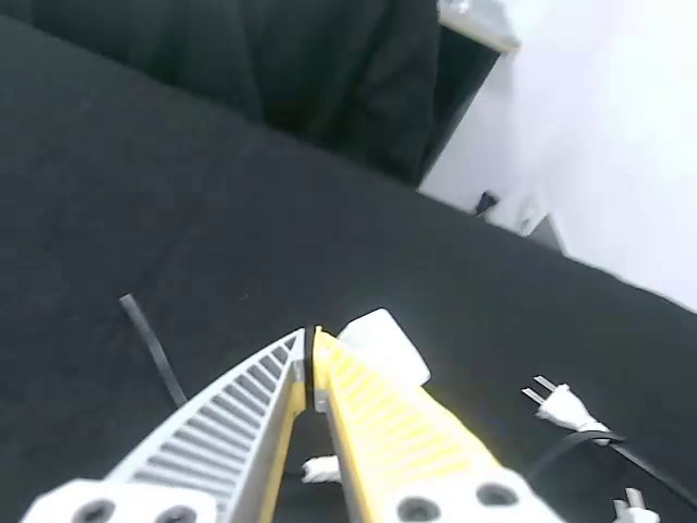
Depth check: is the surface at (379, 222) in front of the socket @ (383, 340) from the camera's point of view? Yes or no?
No.
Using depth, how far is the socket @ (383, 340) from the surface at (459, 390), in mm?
67 mm.
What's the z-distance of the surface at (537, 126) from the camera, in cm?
149 cm.
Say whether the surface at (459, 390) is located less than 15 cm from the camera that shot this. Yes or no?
No.
